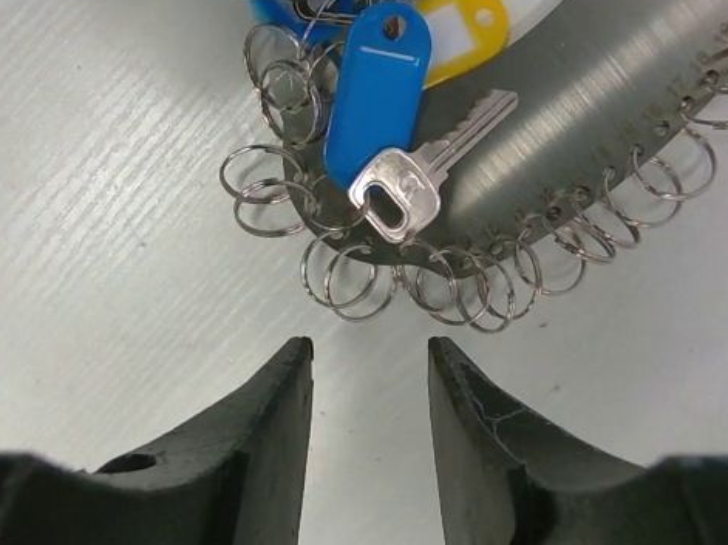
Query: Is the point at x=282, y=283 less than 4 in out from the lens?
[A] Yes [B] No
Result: B
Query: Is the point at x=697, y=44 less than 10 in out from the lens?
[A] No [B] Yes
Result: B
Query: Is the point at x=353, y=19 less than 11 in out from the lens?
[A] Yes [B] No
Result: A
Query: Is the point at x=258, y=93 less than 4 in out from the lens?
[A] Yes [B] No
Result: B
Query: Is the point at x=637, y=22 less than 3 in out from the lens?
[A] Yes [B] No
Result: B
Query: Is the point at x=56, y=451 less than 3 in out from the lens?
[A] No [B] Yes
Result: A
